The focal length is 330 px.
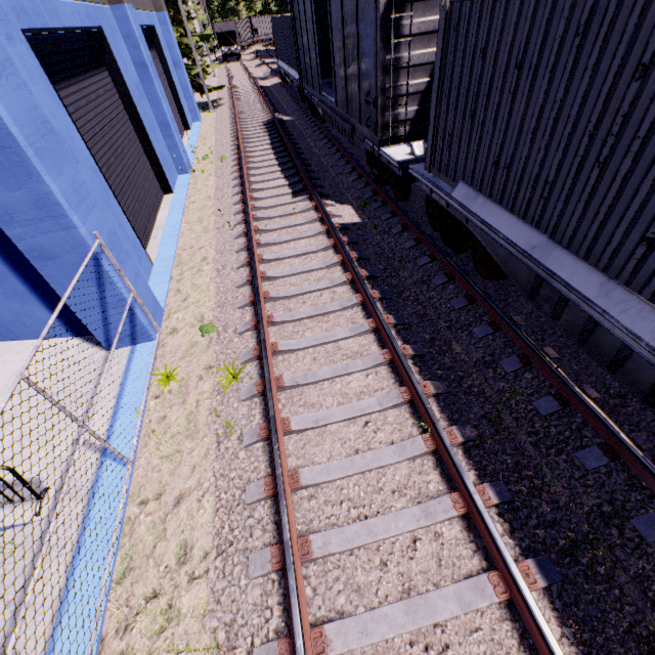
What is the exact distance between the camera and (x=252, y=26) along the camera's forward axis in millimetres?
63562

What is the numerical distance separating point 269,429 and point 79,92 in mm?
8864

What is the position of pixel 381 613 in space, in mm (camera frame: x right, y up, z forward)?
(517, -2752, 3150)

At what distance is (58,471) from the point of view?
4.66 m

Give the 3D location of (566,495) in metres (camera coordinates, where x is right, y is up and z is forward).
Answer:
(2.79, -1.97, 3.83)

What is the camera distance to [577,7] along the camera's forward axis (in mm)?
3373

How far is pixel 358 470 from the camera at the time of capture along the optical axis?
413cm

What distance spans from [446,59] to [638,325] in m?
5.21

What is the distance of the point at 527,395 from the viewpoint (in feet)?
15.5

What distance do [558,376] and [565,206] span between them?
2.29 metres

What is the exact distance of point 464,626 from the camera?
308 cm

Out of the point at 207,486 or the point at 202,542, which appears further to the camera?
the point at 207,486

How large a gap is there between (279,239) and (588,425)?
23.7 ft

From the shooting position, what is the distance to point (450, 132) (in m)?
5.93

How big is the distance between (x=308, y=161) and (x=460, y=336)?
1038 centimetres

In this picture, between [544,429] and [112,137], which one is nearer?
[544,429]

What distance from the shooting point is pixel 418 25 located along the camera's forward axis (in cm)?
697

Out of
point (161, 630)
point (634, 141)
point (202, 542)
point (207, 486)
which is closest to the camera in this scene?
point (634, 141)

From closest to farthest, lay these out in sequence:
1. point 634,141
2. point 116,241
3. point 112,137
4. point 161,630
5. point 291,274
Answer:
point 634,141, point 161,630, point 116,241, point 291,274, point 112,137

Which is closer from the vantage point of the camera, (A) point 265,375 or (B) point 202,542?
(B) point 202,542

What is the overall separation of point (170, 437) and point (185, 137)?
1867 centimetres

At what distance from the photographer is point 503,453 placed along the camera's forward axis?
4191 millimetres

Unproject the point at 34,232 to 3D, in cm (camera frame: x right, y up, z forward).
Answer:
(-420, 136, 469)
